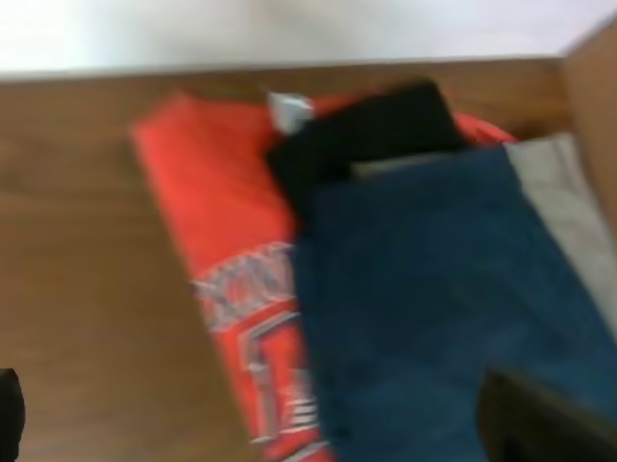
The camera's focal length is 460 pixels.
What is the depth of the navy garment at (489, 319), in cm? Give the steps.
Physical size: about 23.0 cm
Edge pixels: (309, 360), (590, 297)
Size in pixels = sqrt((590 - 309)^2 + (360 - 297)^2) = 288 px
Distance from the camera = focal length * physical size / size in pixels = 460 * 23.0 / 288 = 36.7 cm
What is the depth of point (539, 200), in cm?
39.4
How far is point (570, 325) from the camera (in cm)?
35.6
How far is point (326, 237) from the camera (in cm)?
36.9
